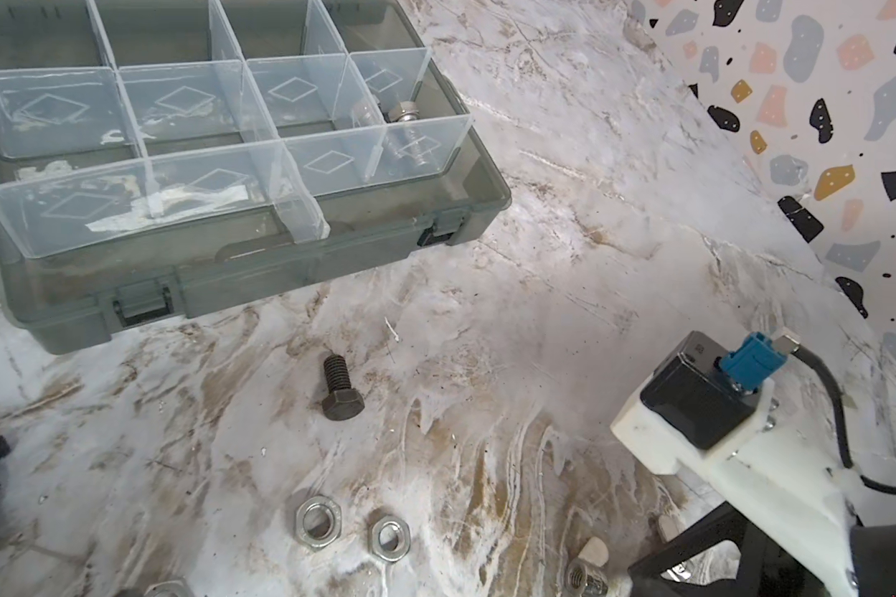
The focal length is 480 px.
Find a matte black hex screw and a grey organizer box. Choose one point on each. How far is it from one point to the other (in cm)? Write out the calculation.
Matte black hex screw: pixel (345, 405), depth ≈ 27.0 cm
Grey organizer box: pixel (196, 174), depth ≈ 27.4 cm
Gap across the image ≈ 14.8 cm
Depth gap = 27.4 - 27.0 = 0.4 cm
Straight-line distance = sqrt(gap across the image^2 + depth gap^2) = sqrt(14.8^2 + 0.4^2) = 14.8 cm
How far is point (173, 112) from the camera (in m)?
0.308
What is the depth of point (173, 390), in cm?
26.6
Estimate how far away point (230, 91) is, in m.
0.312
